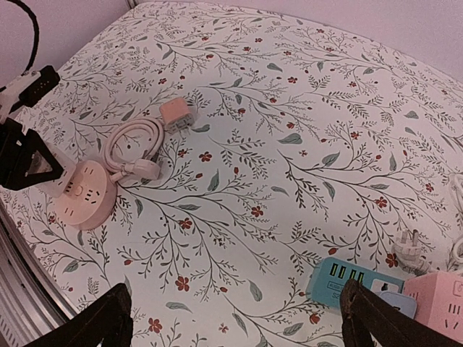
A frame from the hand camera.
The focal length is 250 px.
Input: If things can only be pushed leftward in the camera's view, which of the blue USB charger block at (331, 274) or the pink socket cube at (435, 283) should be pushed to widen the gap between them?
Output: the blue USB charger block
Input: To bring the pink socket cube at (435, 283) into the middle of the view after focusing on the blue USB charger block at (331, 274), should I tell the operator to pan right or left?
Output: right
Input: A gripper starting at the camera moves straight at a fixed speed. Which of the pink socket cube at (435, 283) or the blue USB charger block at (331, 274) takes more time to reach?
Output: the blue USB charger block
